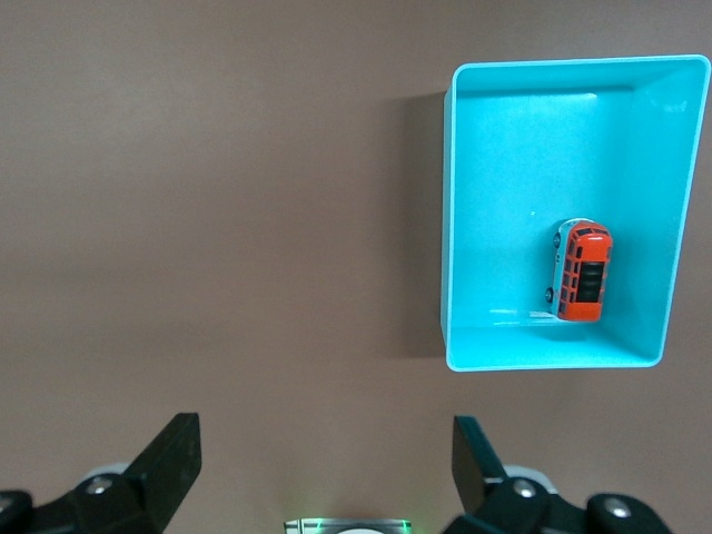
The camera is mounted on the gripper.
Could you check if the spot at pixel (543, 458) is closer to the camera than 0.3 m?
No

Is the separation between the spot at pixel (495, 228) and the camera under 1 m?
Yes

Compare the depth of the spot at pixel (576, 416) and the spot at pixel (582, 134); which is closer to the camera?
spot at pixel (582, 134)

